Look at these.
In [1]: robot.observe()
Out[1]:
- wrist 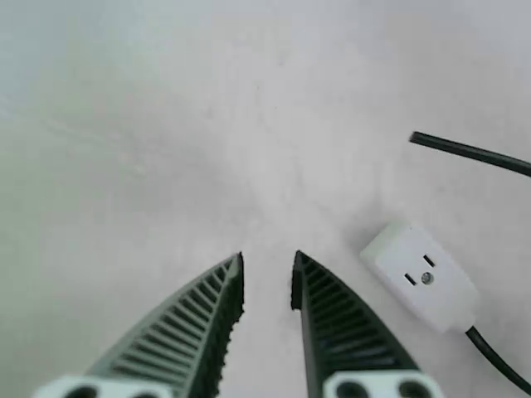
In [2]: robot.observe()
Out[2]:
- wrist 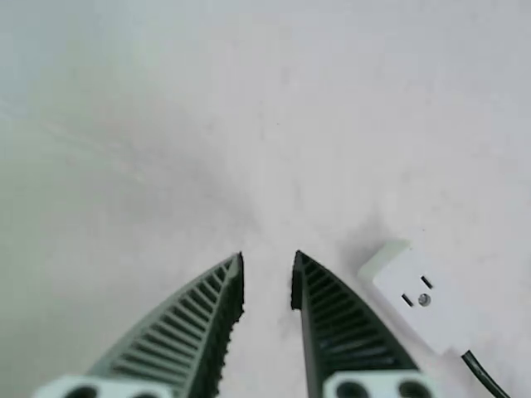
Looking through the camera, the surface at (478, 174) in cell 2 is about 17.3 cm away.
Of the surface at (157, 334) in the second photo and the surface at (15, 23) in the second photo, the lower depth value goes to the surface at (157, 334) in the second photo.
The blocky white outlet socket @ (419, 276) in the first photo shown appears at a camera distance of 15.7 cm.
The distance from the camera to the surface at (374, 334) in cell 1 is 9.1 cm.
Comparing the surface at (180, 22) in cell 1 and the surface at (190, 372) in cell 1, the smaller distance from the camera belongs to the surface at (190, 372) in cell 1.
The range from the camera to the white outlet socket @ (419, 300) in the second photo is 16.0 cm.
